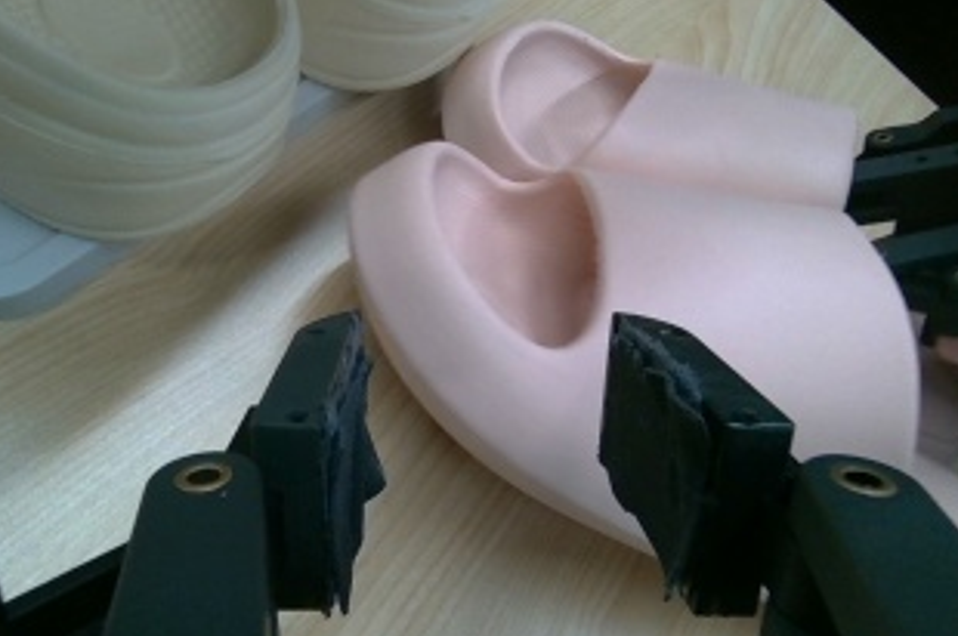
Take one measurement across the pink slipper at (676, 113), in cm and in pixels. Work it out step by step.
Actual size ~ 13.9 cm
Opposite edges: (447, 92), (856, 130)
Size in pixels = sqrt((856 - 447)**2 + (130 - 92)**2) = 411 px
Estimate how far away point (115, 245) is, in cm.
18.9
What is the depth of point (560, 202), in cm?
19.9
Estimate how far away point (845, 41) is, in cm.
44.2
